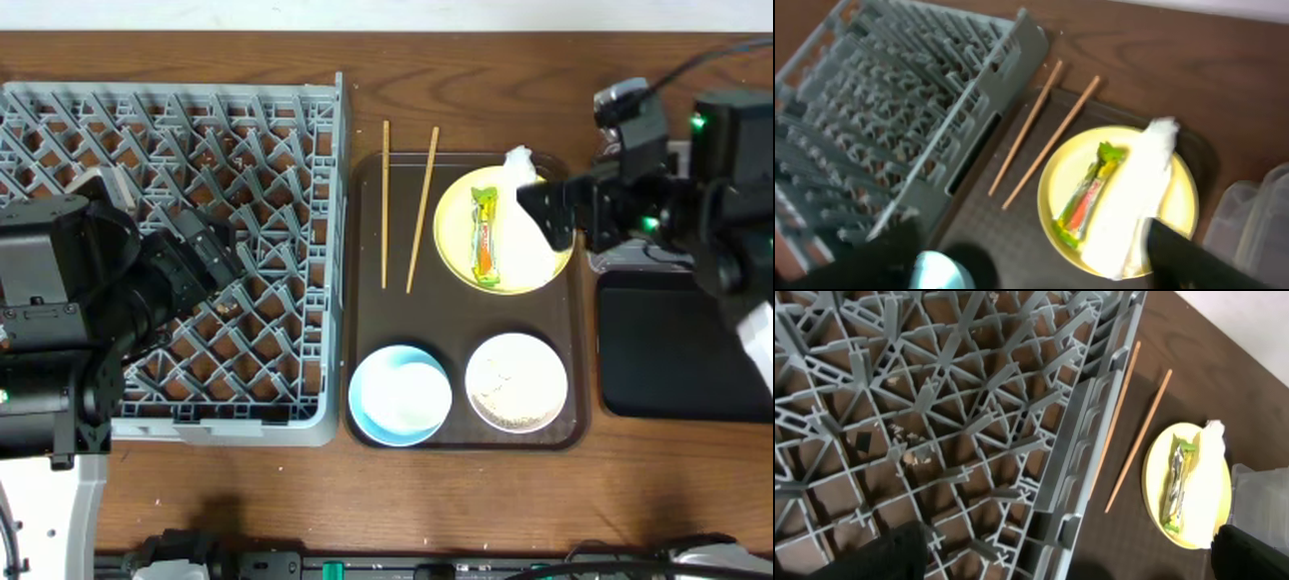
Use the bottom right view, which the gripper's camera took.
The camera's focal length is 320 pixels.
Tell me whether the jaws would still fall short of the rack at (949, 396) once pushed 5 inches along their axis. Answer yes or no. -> yes
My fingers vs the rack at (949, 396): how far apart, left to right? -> 123 millimeters to the left
